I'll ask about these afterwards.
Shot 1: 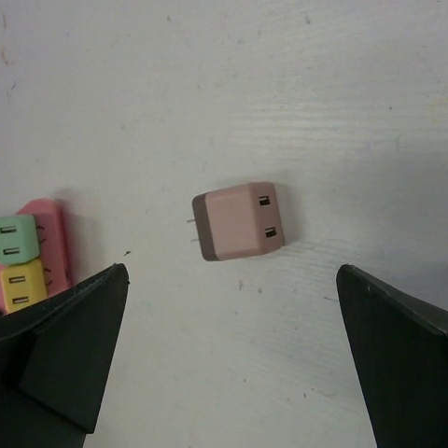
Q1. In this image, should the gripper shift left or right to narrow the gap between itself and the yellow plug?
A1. left

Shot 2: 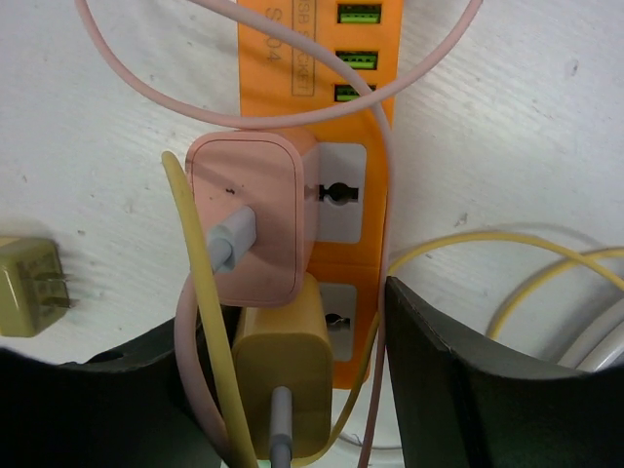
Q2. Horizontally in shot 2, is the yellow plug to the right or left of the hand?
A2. left

